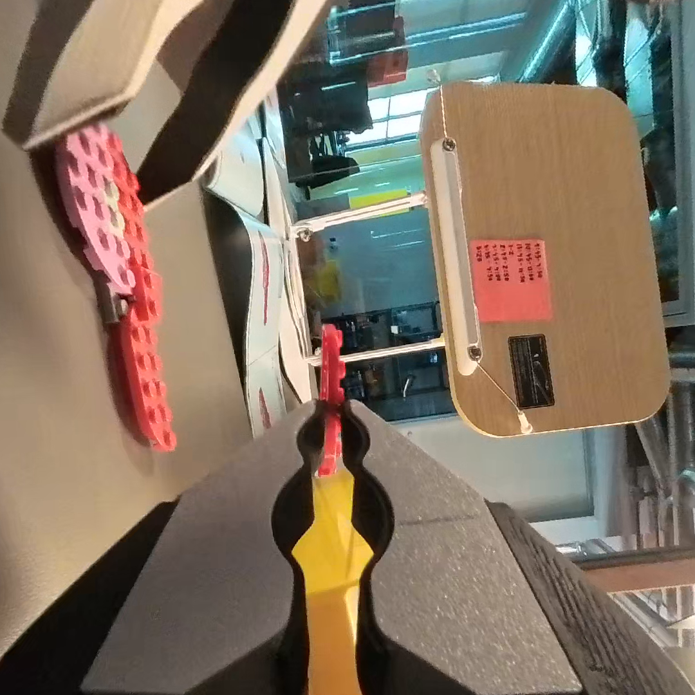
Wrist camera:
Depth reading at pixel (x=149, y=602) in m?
0.070

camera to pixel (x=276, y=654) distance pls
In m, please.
0.062

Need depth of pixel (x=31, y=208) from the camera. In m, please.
0.128

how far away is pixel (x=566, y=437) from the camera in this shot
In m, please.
4.116

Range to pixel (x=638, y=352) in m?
0.535

